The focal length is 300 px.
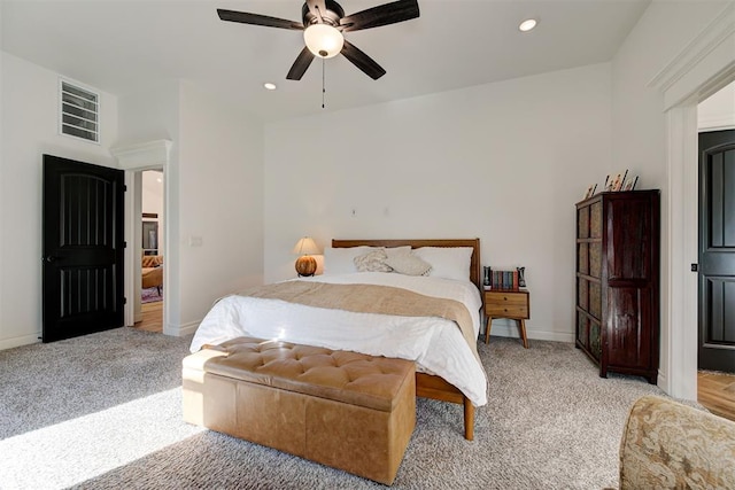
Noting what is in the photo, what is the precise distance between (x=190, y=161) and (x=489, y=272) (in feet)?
12.7

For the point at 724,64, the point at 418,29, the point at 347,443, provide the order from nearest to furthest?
the point at 347,443
the point at 724,64
the point at 418,29

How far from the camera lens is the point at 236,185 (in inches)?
173

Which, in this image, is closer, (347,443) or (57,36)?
(347,443)

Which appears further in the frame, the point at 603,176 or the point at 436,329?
the point at 603,176

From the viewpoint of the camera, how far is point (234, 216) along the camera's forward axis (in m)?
4.38

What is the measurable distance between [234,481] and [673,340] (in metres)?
2.92

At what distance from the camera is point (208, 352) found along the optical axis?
186cm

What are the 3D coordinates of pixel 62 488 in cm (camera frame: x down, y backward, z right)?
(111, -137, -139)

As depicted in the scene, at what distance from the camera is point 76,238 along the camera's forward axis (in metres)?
3.57

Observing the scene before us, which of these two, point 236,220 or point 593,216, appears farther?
point 236,220

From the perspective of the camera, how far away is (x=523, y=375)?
251 cm

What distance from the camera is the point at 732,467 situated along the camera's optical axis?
63 cm

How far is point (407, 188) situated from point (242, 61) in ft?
7.71

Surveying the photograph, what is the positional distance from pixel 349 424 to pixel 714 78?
2849 mm

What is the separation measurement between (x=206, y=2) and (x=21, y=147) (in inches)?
108

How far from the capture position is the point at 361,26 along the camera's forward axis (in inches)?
82.0

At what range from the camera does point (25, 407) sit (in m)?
2.01

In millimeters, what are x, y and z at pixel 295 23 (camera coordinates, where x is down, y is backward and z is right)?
(-1498, -2033, -485)

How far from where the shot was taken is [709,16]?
1767 millimetres

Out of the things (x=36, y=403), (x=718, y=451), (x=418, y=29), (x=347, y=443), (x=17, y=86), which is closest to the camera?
(x=718, y=451)

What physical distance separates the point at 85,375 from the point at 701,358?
17.2ft

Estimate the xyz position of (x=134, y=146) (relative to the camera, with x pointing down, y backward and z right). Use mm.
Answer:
(-1237, -3770, -2913)
